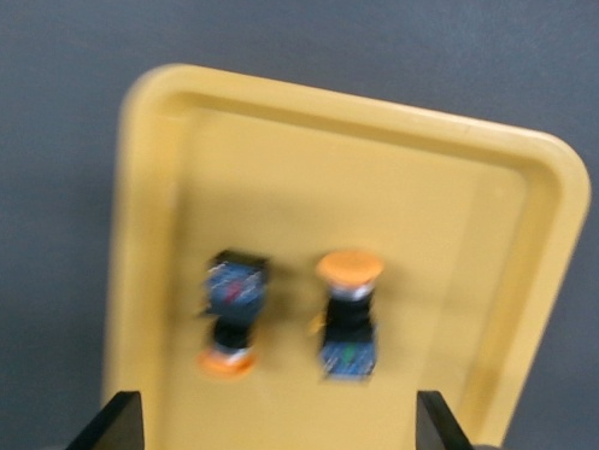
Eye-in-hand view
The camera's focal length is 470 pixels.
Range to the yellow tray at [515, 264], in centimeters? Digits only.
28.8
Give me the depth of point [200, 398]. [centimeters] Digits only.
35.0
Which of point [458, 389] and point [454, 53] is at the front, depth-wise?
point [454, 53]
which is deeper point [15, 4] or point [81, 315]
point [81, 315]
